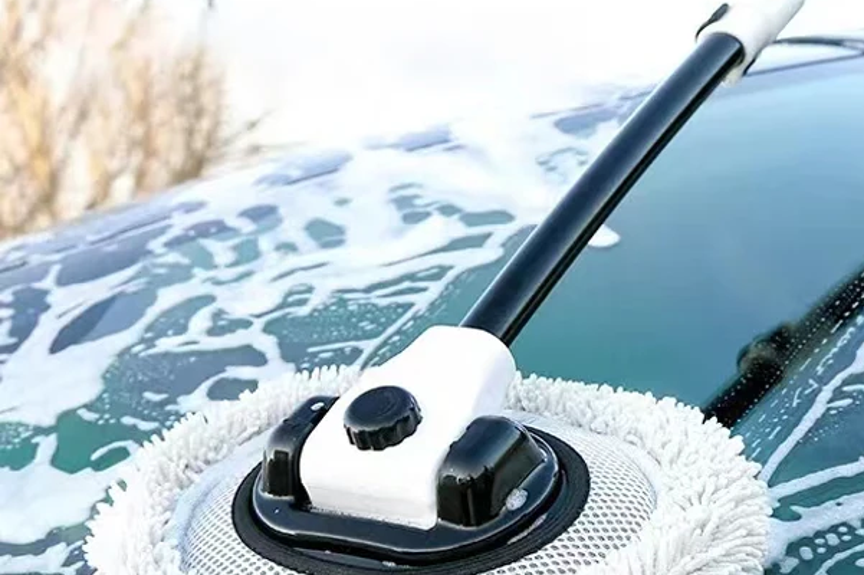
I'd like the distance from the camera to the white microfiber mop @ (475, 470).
That's 112.1 cm.

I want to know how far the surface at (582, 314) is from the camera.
The surface at (582, 314) sits about 142.4 cm away.

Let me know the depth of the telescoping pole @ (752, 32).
Roughly 137.3 cm.

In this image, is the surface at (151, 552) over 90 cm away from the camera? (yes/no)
Yes

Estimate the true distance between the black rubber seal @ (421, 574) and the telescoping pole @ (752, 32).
I'd say 42.5 cm.

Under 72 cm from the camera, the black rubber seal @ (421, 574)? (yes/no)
No

